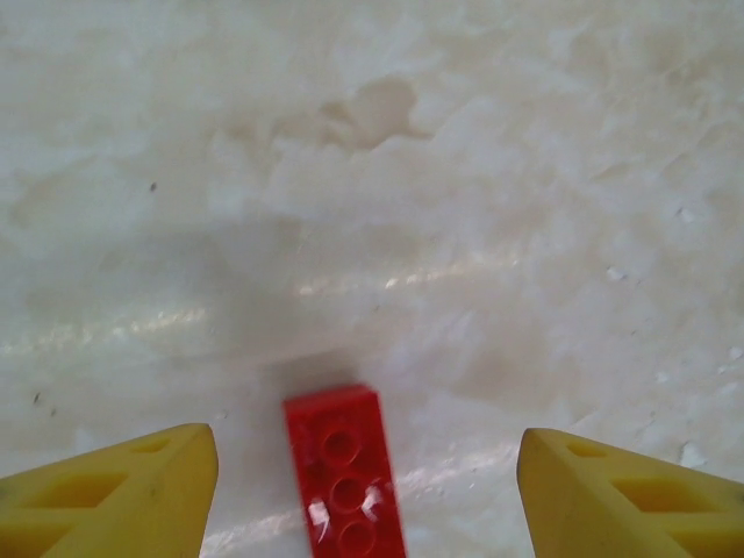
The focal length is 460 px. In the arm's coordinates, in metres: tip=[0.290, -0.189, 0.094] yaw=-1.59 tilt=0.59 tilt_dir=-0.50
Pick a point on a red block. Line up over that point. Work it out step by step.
Red block: pixel (334, 424)
Where the gripper would land: (310, 392)
Gap right in the image ≈ 0.006 m
Gap up in the image ≈ -0.009 m
Image right, in the arm's axes = (cos(yaw), sin(yaw)) = (cos(-1.59), sin(-1.59)) = (-0.019, -1.000)
Image up, in the arm's axes = (-sin(yaw), cos(yaw)) = (1.000, -0.019)
Move = gap right × image right + gap up × image up = 0.006 × (-0.019, -1.000) + (-0.009) × (1.000, -0.019) = (-0.009, -0.006) m
New position = tip + move = (0.290, -0.189) + (-0.009, -0.006) = (0.281, -0.195) m
Distance to move = √((-0.009)² + (-0.006)²) = 0.011 m
Lined up before the move (within 0.02 m)? 0.011 < 0.02, so yes
